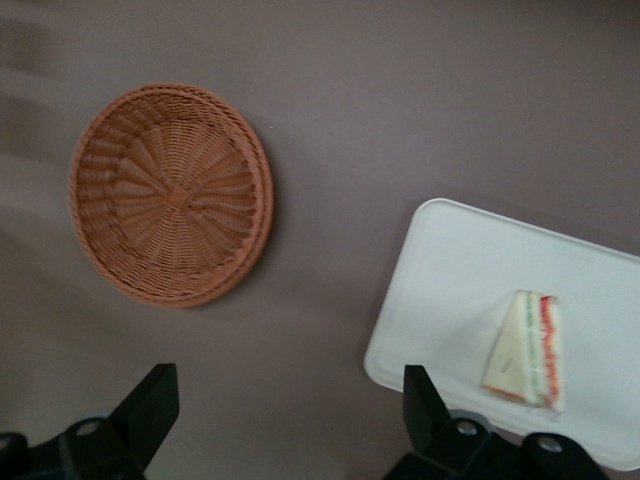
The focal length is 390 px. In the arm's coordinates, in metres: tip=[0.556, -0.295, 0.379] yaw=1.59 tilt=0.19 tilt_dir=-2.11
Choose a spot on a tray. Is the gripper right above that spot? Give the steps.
Tray: pixel (450, 271)
Spot straight below the gripper: (356, 264)
Gap right in the image ≈ 0.124 m
Gap up in the image ≈ -0.008 m
Image right, in the arm's axes = (cos(yaw), sin(yaw)) = (cos(1.59), sin(1.59)) = (-0.019, 1.000)
Image up, in the arm's axes = (-sin(yaw), cos(yaw)) = (-1.000, -0.019)
Move = gap right * image right + gap up * image up = 0.124 * (-0.019, 1.000) + (-0.008) * (-1.000, -0.019) = (0.006, 0.124) m
Goal = tip + move = (0.556, -0.295) + (0.006, 0.124) = (0.562, -0.171) m
Length of the move = sqrt(0.006^2 + 0.124^2) = 0.124 m
Lined up (within 0.02 m)? 0.124 >= 0.02, so no
